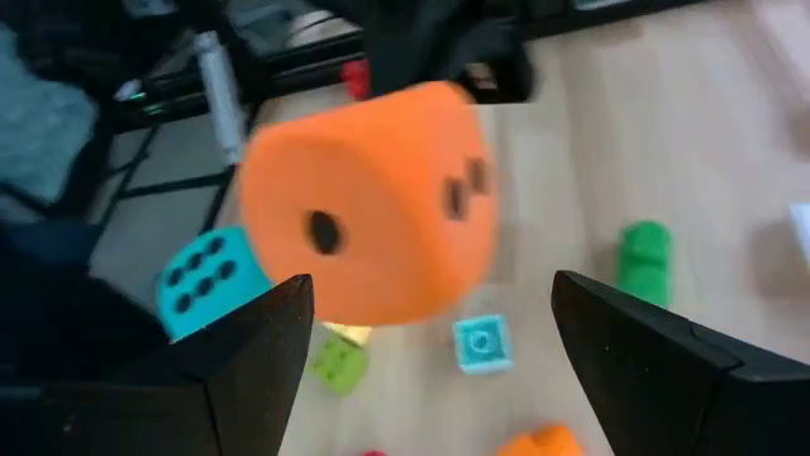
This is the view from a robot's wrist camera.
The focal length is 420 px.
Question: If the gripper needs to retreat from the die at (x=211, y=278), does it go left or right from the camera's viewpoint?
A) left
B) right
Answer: B) right

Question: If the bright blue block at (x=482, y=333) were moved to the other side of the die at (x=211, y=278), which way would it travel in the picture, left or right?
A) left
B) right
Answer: A) left

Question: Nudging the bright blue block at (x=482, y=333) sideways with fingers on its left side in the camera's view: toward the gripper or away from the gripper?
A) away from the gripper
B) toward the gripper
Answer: A) away from the gripper

